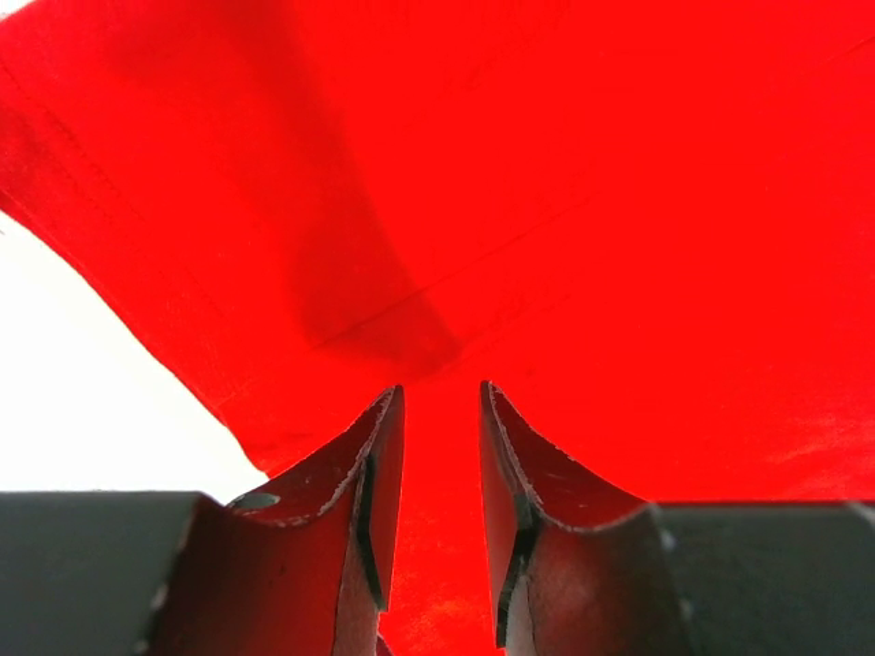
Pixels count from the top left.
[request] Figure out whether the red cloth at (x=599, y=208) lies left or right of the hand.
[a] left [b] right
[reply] b
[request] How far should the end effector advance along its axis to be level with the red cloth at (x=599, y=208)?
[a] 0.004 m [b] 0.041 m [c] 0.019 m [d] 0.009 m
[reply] b
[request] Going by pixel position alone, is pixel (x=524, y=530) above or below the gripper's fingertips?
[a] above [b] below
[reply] b
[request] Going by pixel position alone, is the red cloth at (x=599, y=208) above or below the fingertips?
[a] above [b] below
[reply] a
